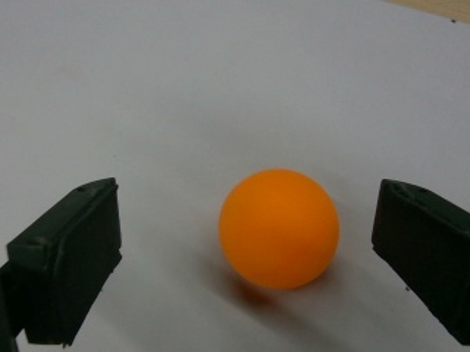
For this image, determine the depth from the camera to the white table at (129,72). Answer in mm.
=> 172 mm
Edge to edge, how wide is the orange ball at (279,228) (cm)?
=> 3.8 cm
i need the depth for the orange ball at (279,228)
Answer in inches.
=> 3.6 in
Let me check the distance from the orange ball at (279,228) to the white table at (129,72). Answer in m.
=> 0.125 m
